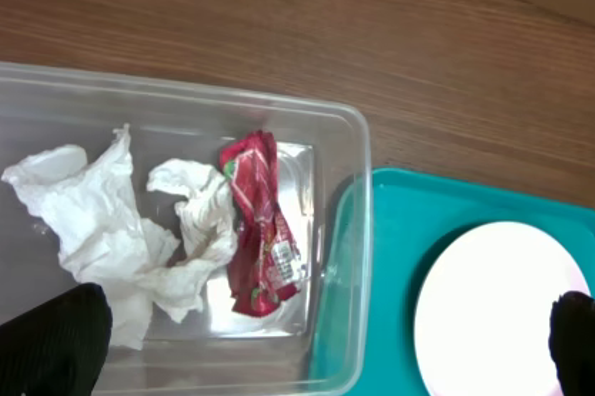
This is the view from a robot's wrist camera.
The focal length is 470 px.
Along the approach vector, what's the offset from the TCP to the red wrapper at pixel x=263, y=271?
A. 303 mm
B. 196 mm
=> B
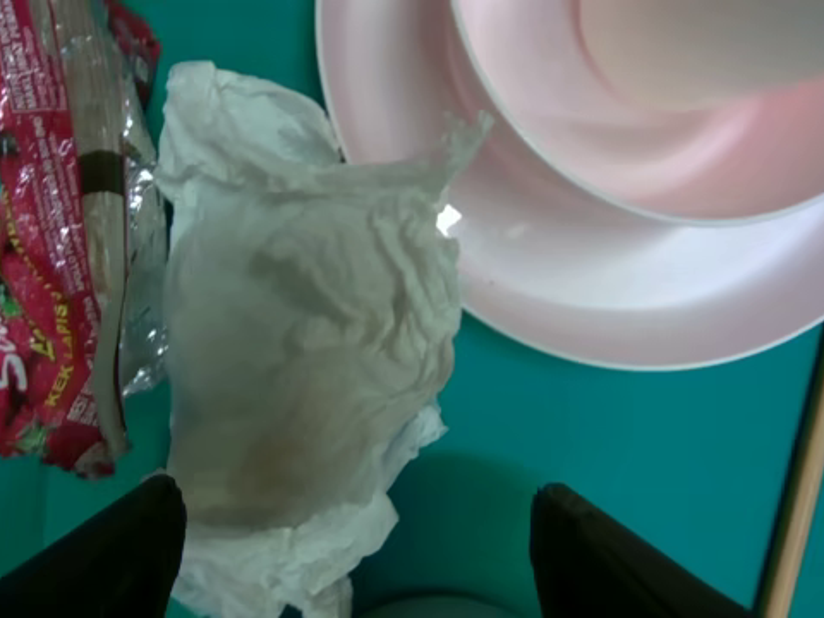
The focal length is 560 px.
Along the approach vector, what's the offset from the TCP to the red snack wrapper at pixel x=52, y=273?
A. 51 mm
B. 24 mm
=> A
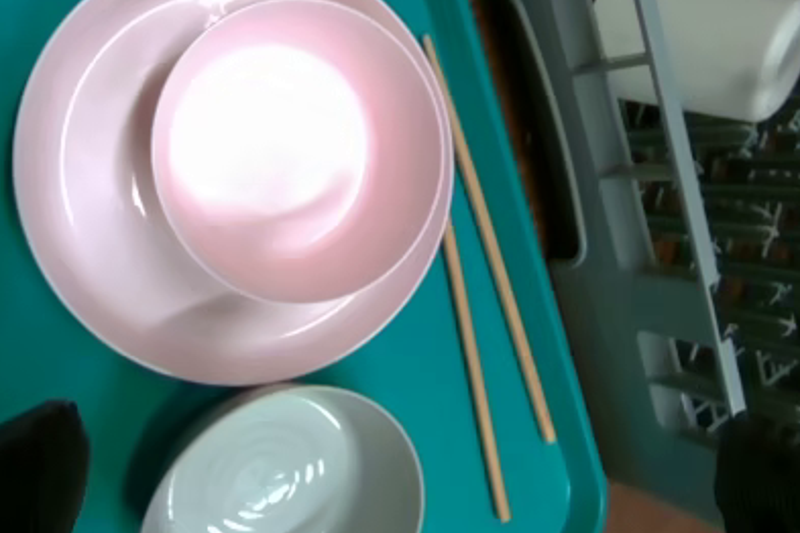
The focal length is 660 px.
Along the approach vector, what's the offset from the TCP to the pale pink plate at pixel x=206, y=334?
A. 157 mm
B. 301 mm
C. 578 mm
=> A
